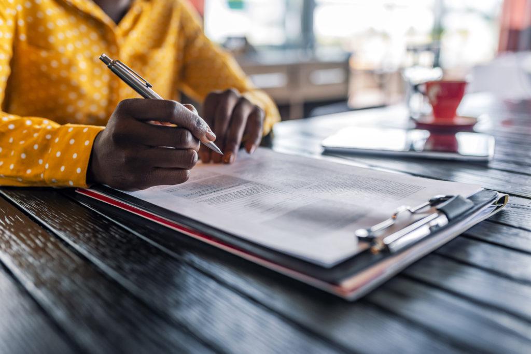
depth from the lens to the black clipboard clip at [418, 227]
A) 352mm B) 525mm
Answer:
B
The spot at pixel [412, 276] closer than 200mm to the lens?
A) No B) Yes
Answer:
A
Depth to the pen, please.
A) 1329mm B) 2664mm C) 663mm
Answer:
C
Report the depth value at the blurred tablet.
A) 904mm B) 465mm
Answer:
A
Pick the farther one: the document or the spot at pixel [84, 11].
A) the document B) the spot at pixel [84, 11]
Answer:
B
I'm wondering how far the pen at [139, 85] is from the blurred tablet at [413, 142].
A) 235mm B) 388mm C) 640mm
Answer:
B
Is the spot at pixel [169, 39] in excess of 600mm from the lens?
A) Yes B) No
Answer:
A
